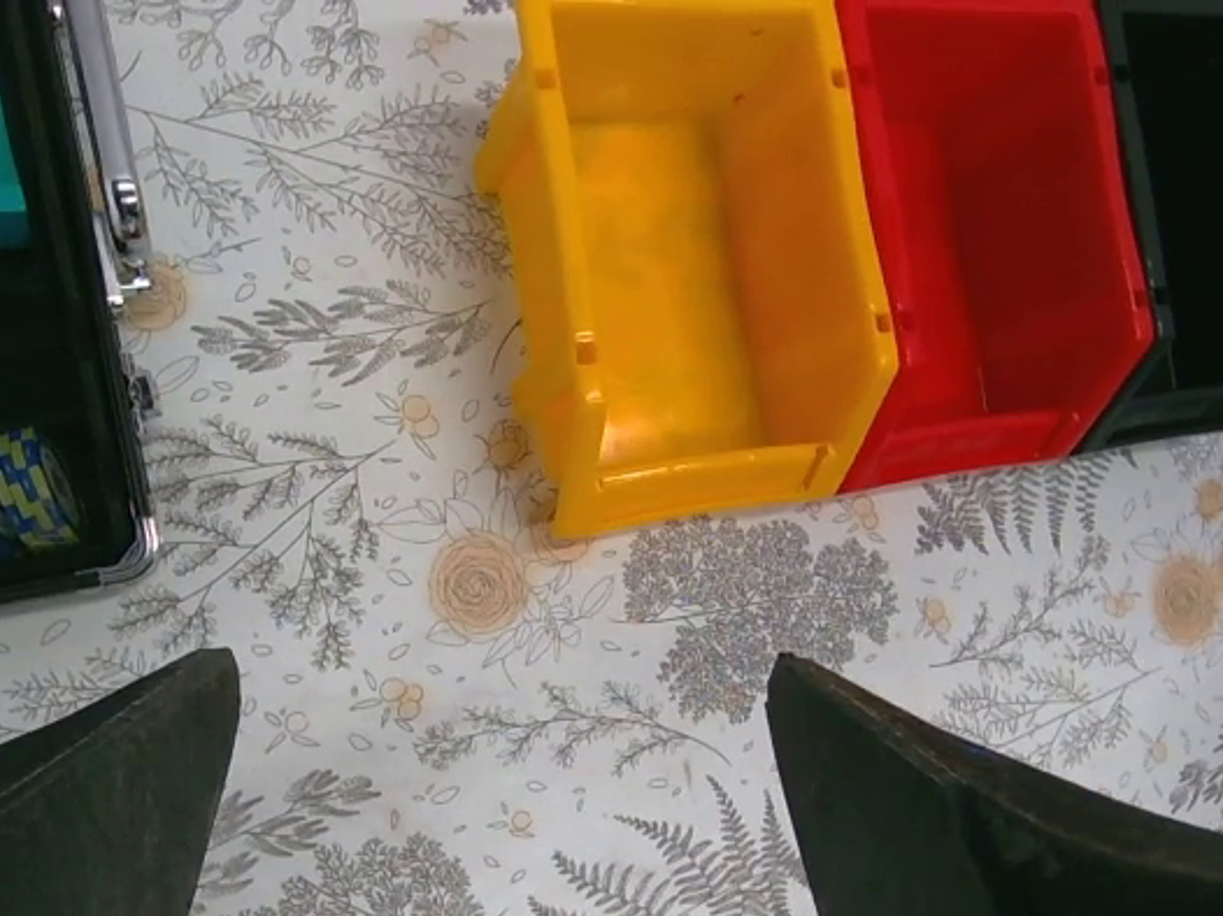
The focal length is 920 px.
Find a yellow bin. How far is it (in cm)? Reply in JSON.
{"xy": [673, 163], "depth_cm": 38.3}
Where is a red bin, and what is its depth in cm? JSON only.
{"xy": [1003, 226], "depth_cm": 40.1}
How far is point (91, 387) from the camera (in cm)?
28.4
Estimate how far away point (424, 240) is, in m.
0.35
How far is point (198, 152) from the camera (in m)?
0.33
